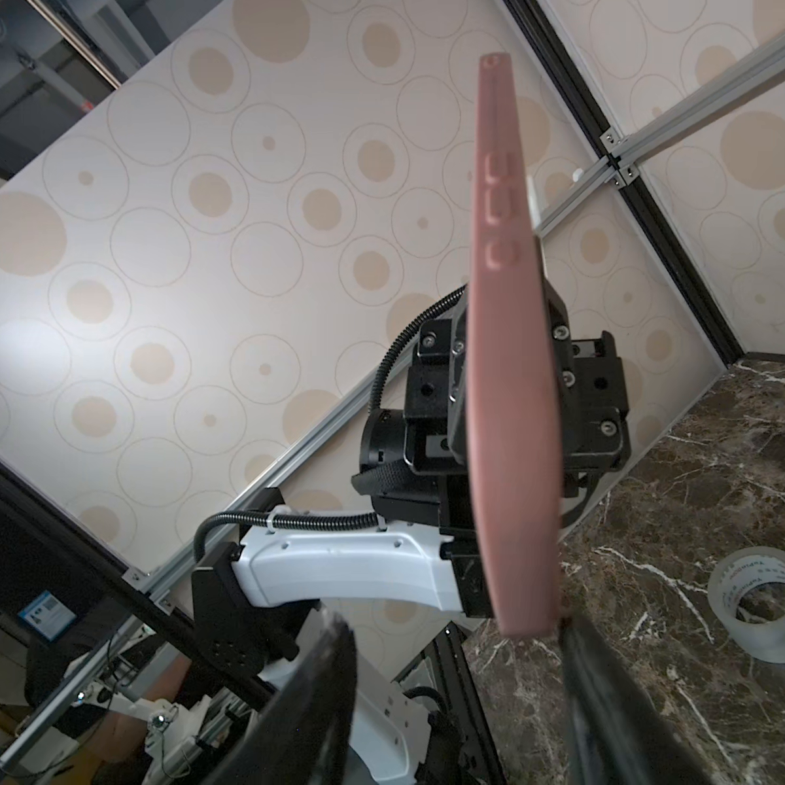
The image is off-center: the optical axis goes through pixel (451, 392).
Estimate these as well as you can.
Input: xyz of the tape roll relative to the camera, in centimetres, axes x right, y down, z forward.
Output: (31.6, 22.4, 42.4)
